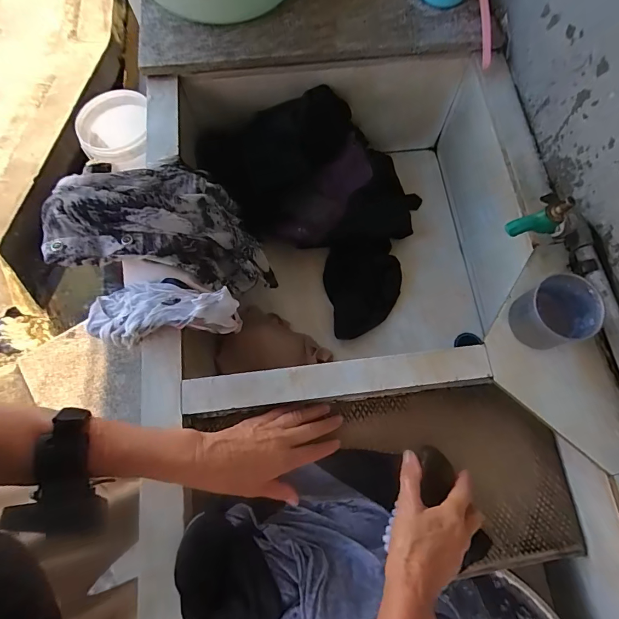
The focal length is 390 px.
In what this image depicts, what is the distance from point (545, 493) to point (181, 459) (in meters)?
0.43

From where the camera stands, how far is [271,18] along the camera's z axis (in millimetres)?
583

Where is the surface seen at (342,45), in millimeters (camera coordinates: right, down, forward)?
(48, -386, 562)

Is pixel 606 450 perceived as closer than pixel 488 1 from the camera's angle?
Yes

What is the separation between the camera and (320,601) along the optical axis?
387 mm

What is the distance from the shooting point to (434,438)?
47.5cm

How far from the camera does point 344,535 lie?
428mm

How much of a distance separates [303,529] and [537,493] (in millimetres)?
290

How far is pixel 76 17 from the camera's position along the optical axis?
5.657 ft

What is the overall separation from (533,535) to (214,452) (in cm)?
38.7

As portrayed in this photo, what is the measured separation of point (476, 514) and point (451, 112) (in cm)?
62.7

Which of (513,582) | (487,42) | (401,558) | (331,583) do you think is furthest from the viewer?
(487,42)

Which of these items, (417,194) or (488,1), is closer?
(488,1)

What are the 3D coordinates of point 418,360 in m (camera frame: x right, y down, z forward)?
(0.125, 0.058, 0.440)

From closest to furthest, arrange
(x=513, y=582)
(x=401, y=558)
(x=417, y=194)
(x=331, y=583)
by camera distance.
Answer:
1. (x=401, y=558)
2. (x=331, y=583)
3. (x=513, y=582)
4. (x=417, y=194)

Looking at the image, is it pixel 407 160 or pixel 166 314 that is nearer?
pixel 166 314

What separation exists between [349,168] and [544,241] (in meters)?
0.31

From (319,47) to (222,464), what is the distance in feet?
1.88

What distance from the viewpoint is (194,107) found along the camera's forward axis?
63.2 cm

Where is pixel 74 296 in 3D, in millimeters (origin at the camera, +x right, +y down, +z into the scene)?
(-854, -47, 1444)

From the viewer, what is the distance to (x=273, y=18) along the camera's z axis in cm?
58.2

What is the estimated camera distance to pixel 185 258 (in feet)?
1.50

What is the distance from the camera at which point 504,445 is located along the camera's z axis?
484mm
